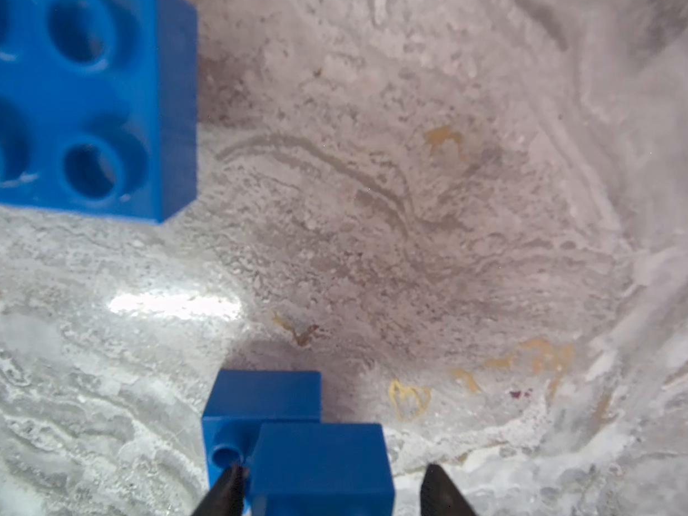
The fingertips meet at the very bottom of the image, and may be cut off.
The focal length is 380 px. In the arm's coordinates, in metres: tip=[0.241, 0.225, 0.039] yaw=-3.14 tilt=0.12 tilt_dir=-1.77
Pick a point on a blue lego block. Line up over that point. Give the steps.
Blue lego block: at (321, 482)
Spot straight below the gripper: (329, 488)
Gap right in the picture ≈ -0.002 m
Gap up in the picture ≈ 0.015 m
Picture right, in the arm's axes = (cos(yaw), sin(yaw)) = (cos(-3.14), sin(-3.14)) = (-1.000, -0.002)
Picture up, in the arm's axes = (-sin(yaw), cos(yaw)) = (0.002, -1.000)
Move = gap right * picture right + gap up * picture up = -0.002 * (-1.000, -0.002) + 0.015 * (0.002, -1.000) = (0.002, -0.015) m
Target = tip + move = (0.241, 0.225) + (0.002, -0.015) = (0.243, 0.210) m
Distance to move = sqrt(0.002^2 + (-0.015)^2) = 0.015 m
Lined up before the move (within 0.02 m)? 0.015 < 0.02, so yes
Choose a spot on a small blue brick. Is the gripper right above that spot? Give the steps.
Small blue brick: at (254, 398)
Spot straight below the gripper: (329, 488)
Gap right in the picture ≈ -0.021 m
Gap up in the picture ≈ 0.014 m
Picture right, in the arm's axes = (cos(yaw), sin(yaw)) = (cos(-3.14), sin(-3.14)) = (-1.000, -0.002)
Picture up, in the arm's axes = (-sin(yaw), cos(yaw)) = (0.002, -1.000)
Move = gap right * picture right + gap up * picture up = -0.021 * (-1.000, -0.002) + 0.014 * (0.002, -1.000) = (0.021, -0.014) m
Target = tip + move = (0.241, 0.225) + (0.021, -0.014) = (0.262, 0.211) m
Distance to move = sqrt(0.021^2 + (-0.014)^2) = 0.025 m
Lined up (within 0.02 m)? 0.025 >= 0.02, so no
